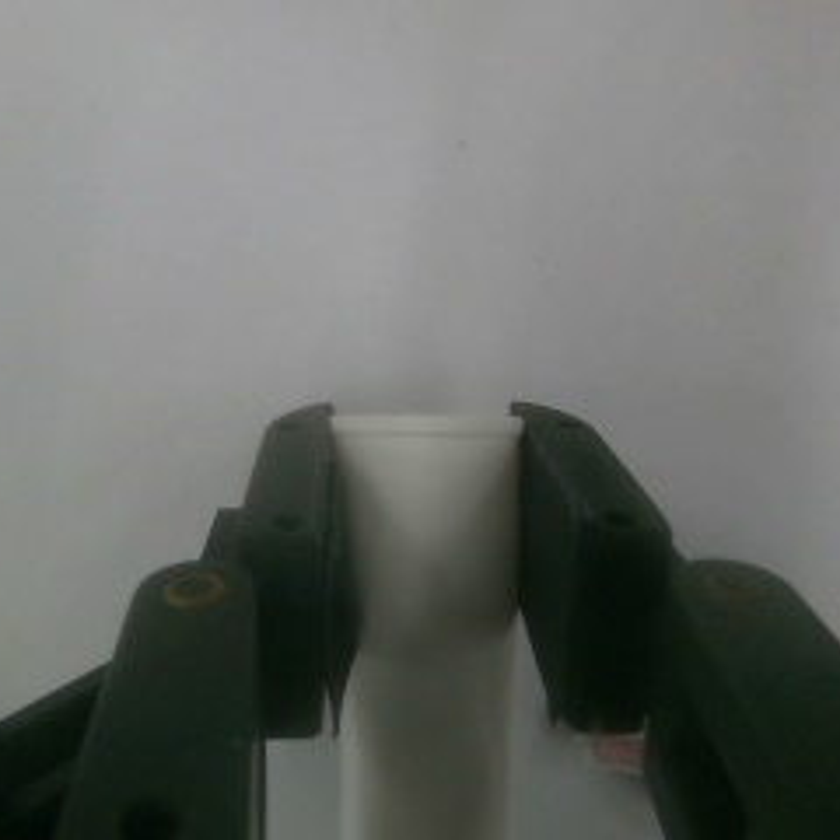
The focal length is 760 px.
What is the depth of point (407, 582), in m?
0.089
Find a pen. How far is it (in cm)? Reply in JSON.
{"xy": [421, 579], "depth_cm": 8.9}
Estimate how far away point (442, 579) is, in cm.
8.9
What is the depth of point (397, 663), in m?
0.090
